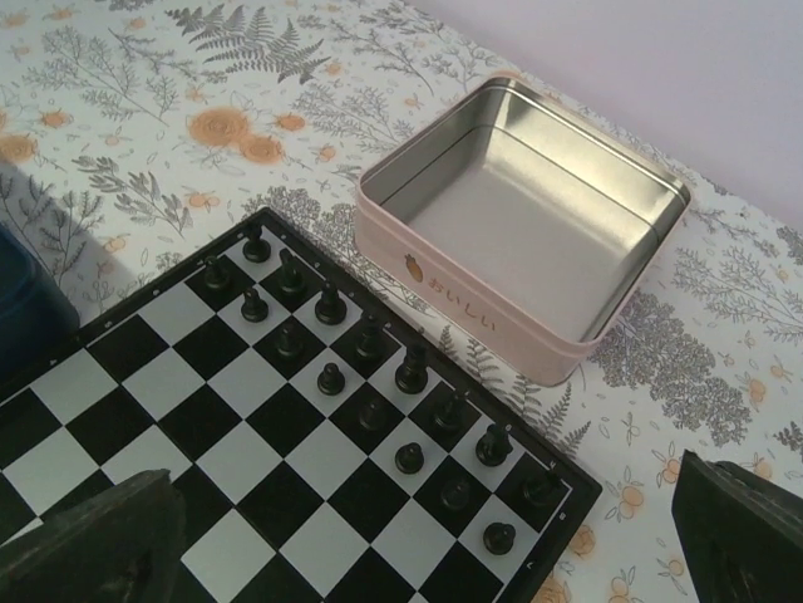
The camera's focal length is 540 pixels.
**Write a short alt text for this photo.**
An open pink tin beside a chessboard with black pieces set up along one side.

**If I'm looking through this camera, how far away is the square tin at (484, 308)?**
13 inches

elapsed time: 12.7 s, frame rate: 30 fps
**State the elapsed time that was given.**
12.7 s

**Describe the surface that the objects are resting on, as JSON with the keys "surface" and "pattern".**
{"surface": "white covering", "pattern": "grey leaves and plants with orange flowers"}

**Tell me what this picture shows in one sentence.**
A black-and-white chessboard with dark pieces lined up along one edge sits next to an empty pink metal tin on a floral-patterned surface, with dark gripper fingers at the lower corners.

